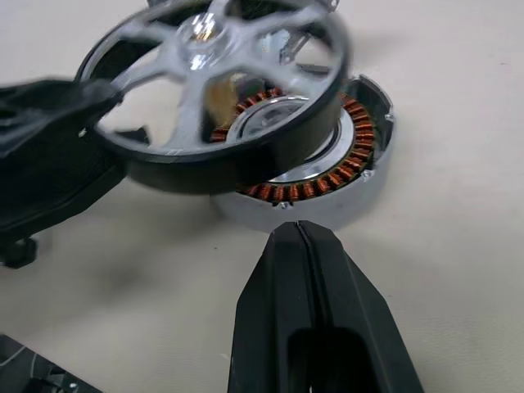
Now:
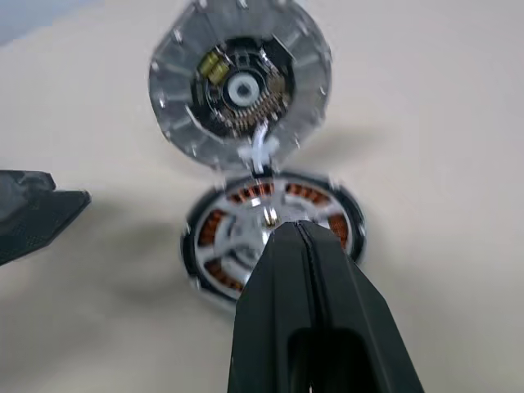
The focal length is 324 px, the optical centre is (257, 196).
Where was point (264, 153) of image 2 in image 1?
[273, 50]
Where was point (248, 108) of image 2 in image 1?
out of view
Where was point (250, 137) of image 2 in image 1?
hidden
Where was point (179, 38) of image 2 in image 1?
out of view
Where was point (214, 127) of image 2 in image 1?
hidden
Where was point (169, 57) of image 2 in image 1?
out of view
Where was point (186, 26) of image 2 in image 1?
out of view
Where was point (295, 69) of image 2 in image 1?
out of view
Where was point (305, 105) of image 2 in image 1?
out of view
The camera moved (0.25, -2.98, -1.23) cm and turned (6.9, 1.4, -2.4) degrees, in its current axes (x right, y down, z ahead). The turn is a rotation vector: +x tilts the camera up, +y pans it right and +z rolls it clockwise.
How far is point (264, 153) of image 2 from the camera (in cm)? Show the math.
Match in image 1: (273, 50)
Lens distortion: small
Corrected for the turn = (273, 50) rotated by (-6.9, -1.4, 2.4) degrees = (270, 95)
Disparity in y = 95 - 153 = -58 px
Pixels from centre = 95 - 196 = -101 px
Depth = (focal length * move down - pixels from centre * move ahead) / disparity = (324 * (-2.98) - (-101) * (-1.23)) / (-58) = (-965.52 - 124.23) / (-58) = -1089.75 / (-58) = 18.8 cm
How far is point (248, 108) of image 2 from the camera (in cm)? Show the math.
Match in image 1: out of view, so can't triangulate
Depth by eye: about 17.4 cm
